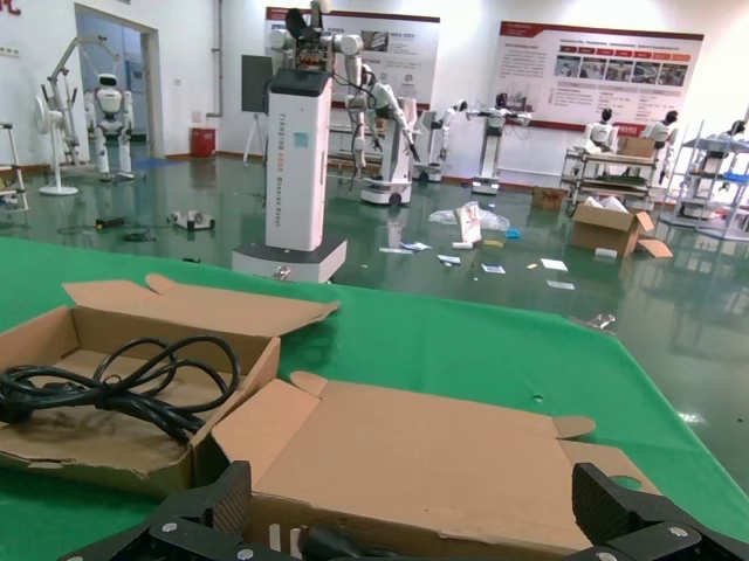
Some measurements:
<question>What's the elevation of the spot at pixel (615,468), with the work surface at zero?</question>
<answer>Its height is 3.5 cm.</answer>
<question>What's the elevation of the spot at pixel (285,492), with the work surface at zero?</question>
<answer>It's 5.3 cm up.</answer>
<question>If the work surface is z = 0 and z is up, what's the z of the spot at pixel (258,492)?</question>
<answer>Its height is 5.5 cm.</answer>
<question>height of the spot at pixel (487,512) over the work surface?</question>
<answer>It's 4.5 cm up.</answer>
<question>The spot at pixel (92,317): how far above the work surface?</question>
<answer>Its height is 4.1 cm.</answer>
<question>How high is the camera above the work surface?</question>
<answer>The camera is at 28.3 cm.</answer>
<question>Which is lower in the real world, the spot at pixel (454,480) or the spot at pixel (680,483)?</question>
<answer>It's the spot at pixel (680,483).</answer>
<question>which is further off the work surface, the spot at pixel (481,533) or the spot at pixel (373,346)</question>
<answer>It's the spot at pixel (481,533).</answer>
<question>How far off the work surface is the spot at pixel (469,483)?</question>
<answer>Its height is 3.8 cm.</answer>
